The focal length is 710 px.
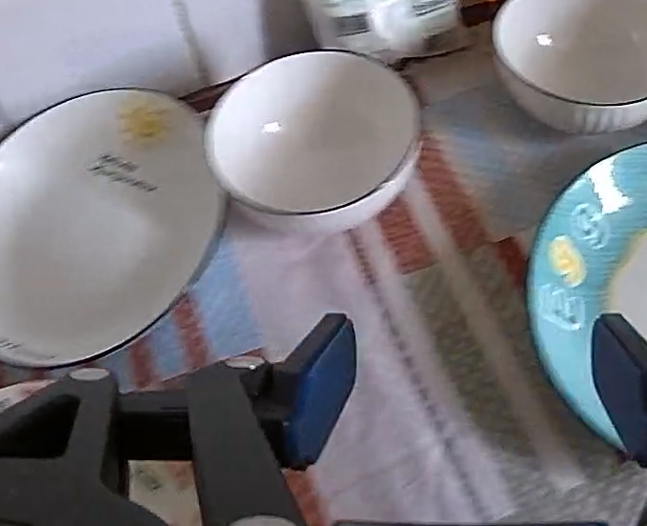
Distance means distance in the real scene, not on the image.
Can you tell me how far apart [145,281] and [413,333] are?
0.531ft

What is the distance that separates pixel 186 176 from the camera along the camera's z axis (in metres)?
0.437

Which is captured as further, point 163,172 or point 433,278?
point 163,172

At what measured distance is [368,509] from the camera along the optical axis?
1.090ft

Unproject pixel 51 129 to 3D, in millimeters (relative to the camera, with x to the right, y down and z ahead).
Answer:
(-194, -87, 471)

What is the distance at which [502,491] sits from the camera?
0.324m

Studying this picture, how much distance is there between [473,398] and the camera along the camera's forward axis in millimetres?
351

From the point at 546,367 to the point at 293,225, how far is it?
145mm

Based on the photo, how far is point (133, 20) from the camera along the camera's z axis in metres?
0.445

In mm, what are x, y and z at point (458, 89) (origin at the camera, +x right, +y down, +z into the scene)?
(89, -115, 456)

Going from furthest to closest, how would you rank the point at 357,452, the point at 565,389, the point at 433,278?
the point at 433,278 > the point at 357,452 > the point at 565,389

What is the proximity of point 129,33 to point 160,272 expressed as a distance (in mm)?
163

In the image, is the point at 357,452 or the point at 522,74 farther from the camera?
the point at 522,74

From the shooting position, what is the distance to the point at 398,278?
0.394 metres

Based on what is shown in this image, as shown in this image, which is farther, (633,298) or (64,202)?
(64,202)

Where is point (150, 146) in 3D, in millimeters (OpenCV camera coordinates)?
(-118, -75, 464)

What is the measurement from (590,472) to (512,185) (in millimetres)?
176

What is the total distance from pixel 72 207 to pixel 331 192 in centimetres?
18.0

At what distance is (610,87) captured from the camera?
0.416 metres

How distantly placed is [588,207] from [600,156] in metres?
0.059

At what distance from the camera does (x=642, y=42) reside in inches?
15.73

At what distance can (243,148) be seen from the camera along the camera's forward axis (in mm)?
406

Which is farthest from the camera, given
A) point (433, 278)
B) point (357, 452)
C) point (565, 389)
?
point (433, 278)
